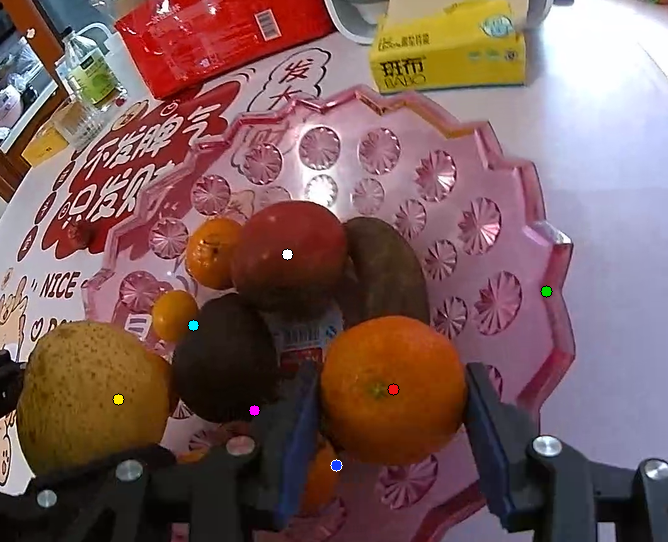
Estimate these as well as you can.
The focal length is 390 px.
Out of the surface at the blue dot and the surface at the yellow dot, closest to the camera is the surface at the yellow dot.
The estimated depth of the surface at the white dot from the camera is 187 millimetres.
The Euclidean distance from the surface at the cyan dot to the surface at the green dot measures 173 millimetres.
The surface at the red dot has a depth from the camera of 97 millimetres.
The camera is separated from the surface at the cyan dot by 198 millimetres.
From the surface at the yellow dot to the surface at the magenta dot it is 83 millimetres.
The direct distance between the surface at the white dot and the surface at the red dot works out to 105 millimetres.
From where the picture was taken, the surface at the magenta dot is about 179 millimetres away.
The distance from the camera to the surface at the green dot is 131 millimetres.
